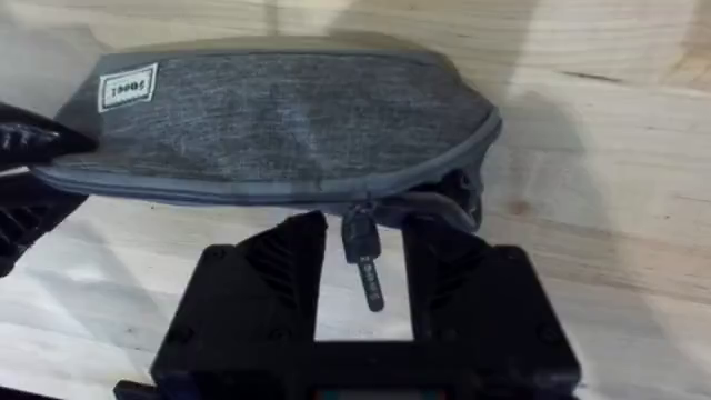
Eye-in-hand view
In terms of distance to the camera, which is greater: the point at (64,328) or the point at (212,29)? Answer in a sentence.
The point at (64,328), it's more distant.
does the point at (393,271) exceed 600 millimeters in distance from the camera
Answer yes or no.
No.
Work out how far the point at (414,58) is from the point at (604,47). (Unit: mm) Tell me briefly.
Around 95 millimeters, point to point.
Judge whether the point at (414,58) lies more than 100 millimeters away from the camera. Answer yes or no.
Yes.
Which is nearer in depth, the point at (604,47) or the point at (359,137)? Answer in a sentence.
The point at (359,137) is closer.
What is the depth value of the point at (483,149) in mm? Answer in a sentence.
The camera is 179 millimeters from the point at (483,149).
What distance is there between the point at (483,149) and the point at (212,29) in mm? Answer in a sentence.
They're about 164 millimeters apart.
